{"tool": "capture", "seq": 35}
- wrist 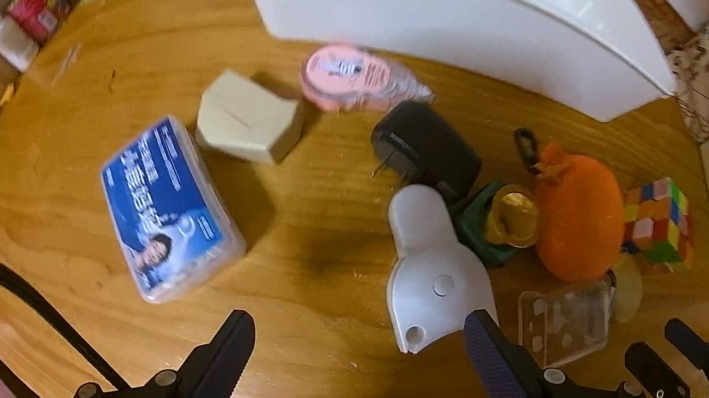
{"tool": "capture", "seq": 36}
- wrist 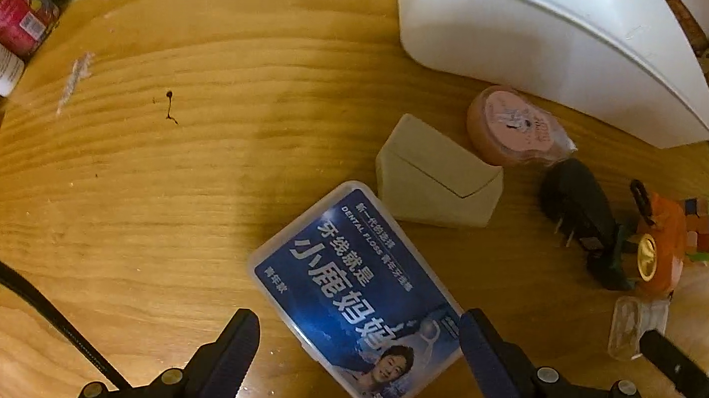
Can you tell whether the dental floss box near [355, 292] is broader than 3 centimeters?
Yes.

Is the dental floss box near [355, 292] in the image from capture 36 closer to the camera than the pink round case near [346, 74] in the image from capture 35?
Yes.

